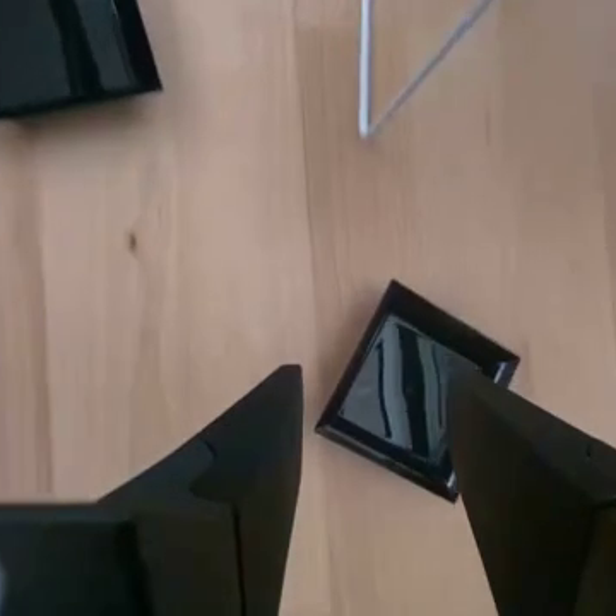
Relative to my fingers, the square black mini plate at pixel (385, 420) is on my right.
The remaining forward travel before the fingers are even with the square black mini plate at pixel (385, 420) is 85 mm.
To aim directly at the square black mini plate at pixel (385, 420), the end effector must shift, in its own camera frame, down.
